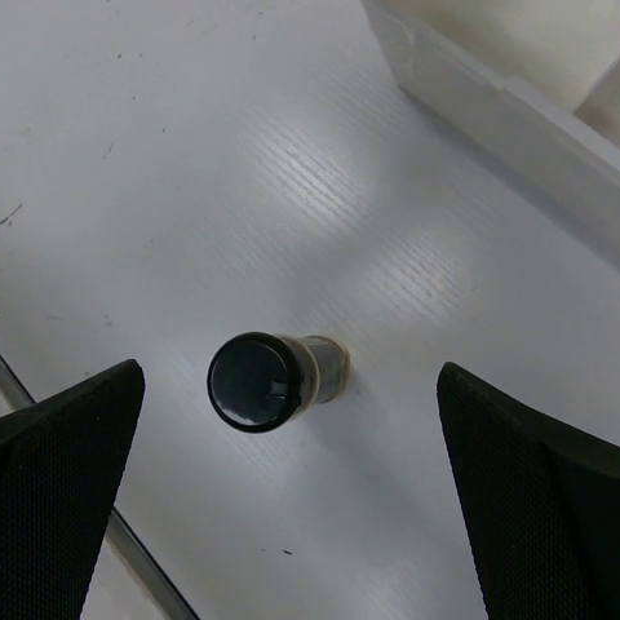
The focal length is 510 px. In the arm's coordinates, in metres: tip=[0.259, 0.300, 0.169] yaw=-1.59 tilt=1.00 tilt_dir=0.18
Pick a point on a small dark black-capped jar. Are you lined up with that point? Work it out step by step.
Small dark black-capped jar: at (266, 377)
Where the gripper would land, going straight down: (377, 364)
Error right in the picture ≈ -0.026 m
Error up in the picture ≈ -0.003 m
Picture right, in the arm's axes = (cos(yaw), sin(yaw)) = (cos(-1.59), sin(-1.59)) = (-0.019, -1.000)
Picture up, in the arm's axes = (-sin(yaw), cos(yaw)) = (1.000, -0.019)
Move = error right * picture right + error up * picture up = -0.026 * (-0.019, -1.000) + (-0.003) * (1.000, -0.019) = (-0.003, 0.026) m
New position = tip + move = (0.259, 0.300) + (-0.003, 0.026) = (0.256, 0.326) m
Distance to move = sqrt((-0.003)^2 + 0.026^2) = 0.026 m
Lined up (within 0.02 m)? 0.026 >= 0.02, so no
